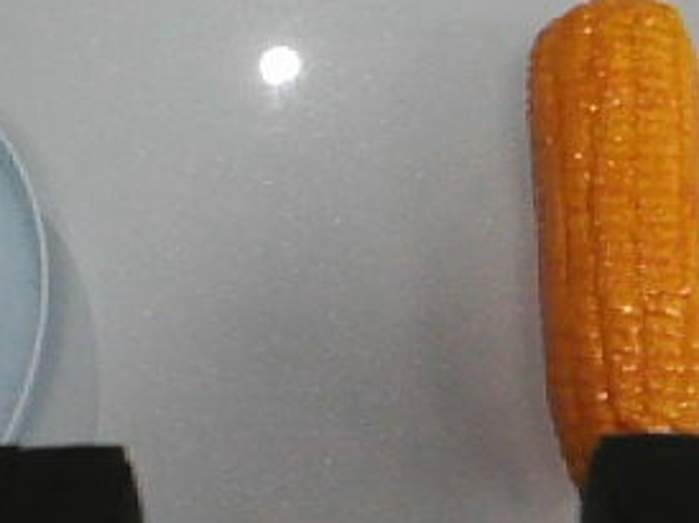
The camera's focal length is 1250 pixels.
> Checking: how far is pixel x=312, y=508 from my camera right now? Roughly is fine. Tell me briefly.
The depth is 33 centimetres.
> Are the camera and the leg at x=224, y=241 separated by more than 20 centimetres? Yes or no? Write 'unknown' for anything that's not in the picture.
unknown
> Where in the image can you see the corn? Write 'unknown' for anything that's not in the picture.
x=621, y=230
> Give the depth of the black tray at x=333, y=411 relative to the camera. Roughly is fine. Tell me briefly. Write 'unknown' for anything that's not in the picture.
unknown
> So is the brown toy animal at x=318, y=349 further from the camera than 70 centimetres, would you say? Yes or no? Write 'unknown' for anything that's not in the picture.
unknown
